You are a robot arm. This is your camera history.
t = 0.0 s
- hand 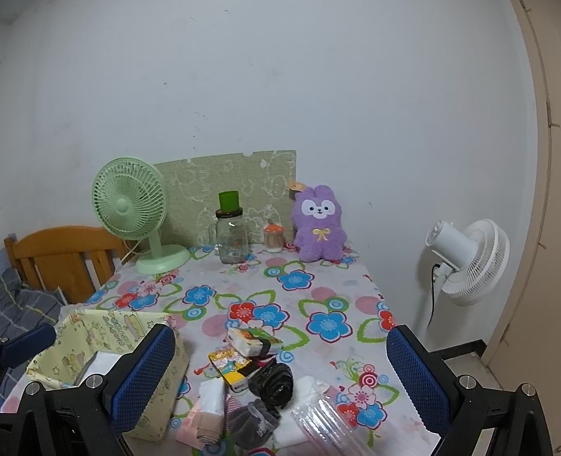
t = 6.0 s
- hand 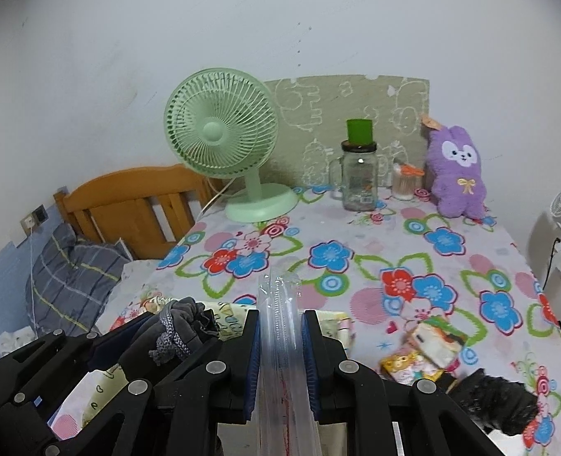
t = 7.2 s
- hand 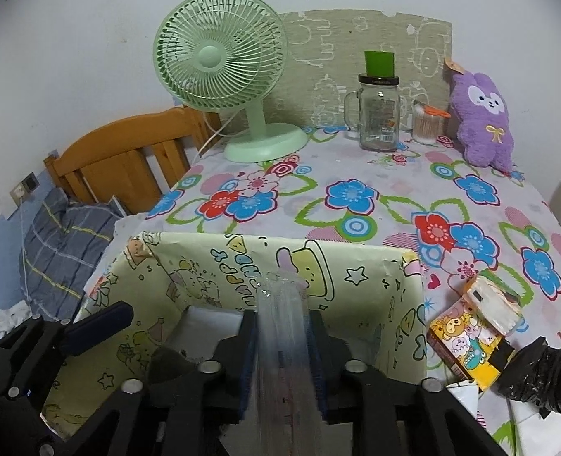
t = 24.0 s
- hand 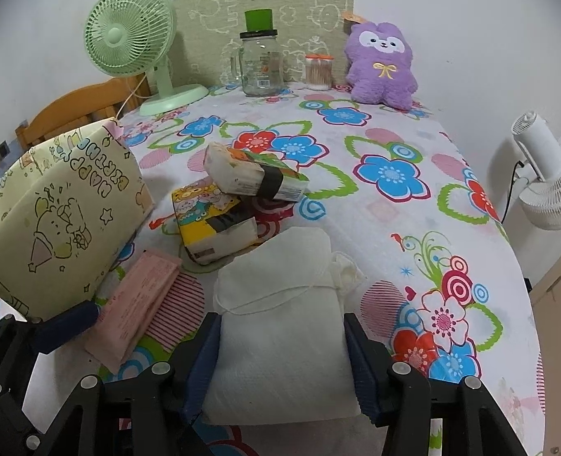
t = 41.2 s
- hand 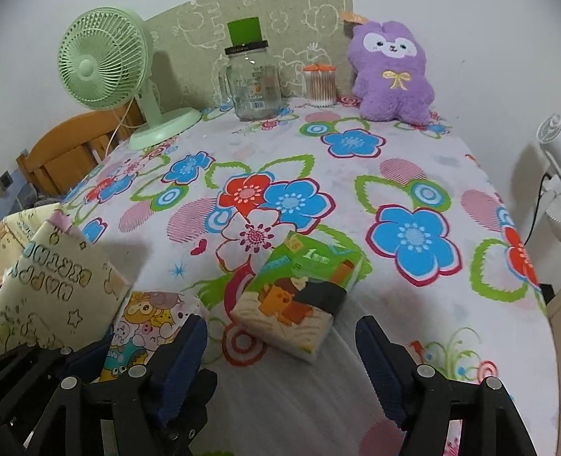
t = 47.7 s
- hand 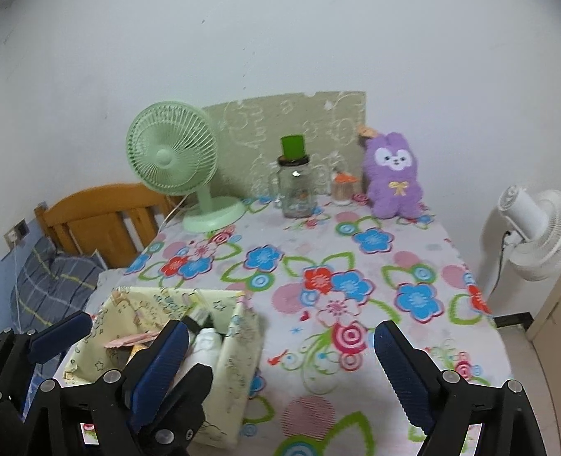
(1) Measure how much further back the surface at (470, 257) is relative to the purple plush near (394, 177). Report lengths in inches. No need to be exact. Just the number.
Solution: 8
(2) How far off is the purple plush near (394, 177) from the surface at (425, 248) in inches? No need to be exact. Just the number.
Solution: 7
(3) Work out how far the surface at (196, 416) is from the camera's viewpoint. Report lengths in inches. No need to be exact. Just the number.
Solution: 3
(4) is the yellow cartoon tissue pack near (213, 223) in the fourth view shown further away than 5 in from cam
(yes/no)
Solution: Yes.
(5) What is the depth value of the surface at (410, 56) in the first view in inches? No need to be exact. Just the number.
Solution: 24
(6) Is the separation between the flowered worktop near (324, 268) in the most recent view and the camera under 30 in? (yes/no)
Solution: Yes.
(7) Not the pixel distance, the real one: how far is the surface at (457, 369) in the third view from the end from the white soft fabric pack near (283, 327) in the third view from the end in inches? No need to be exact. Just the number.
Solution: 4
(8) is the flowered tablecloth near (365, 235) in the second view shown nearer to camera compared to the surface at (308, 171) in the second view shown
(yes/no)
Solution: Yes.
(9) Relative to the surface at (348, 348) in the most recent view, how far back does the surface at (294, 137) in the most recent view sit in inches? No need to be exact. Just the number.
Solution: 9
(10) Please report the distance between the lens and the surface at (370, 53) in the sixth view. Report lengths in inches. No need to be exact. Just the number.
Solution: 20
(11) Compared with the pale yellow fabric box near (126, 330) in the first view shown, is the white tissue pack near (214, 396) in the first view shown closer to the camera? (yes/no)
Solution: Yes.
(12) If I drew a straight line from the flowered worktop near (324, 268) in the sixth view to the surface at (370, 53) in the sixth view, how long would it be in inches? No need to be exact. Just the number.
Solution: 21
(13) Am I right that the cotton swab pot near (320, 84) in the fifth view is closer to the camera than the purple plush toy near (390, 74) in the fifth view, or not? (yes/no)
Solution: No.
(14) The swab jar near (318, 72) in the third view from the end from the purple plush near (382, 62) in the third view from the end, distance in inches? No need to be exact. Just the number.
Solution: 5
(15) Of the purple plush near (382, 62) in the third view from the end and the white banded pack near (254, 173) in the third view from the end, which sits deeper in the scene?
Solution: purple plush
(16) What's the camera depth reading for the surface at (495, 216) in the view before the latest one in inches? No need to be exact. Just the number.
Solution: 7
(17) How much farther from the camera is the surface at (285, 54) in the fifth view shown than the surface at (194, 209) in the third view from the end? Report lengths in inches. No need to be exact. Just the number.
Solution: 10
